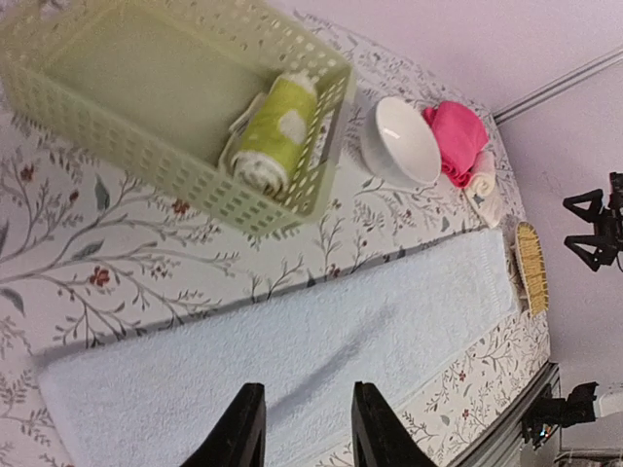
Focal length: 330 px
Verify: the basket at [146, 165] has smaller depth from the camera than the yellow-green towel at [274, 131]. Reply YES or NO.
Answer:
YES.
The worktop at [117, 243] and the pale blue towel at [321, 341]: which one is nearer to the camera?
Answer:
worktop
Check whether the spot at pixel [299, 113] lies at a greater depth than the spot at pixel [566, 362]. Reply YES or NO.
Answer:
NO.
